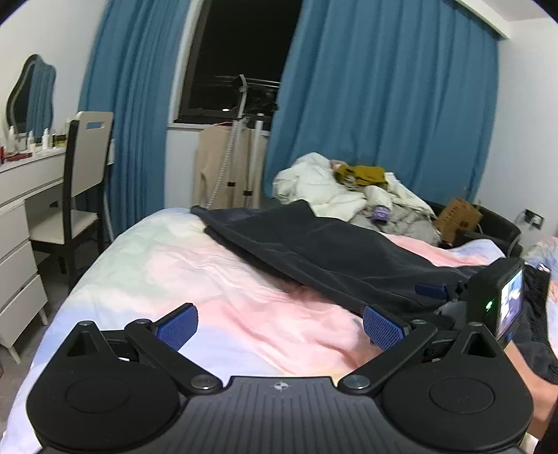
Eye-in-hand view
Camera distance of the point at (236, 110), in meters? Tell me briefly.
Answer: The point at (236, 110) sits 1.30m from the camera.
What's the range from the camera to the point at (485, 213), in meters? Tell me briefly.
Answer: Looking through the camera, the point at (485, 213) is about 1.49m away.
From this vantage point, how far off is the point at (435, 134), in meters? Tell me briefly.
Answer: From the viewpoint of this photo, the point at (435, 134) is 1.57m away.
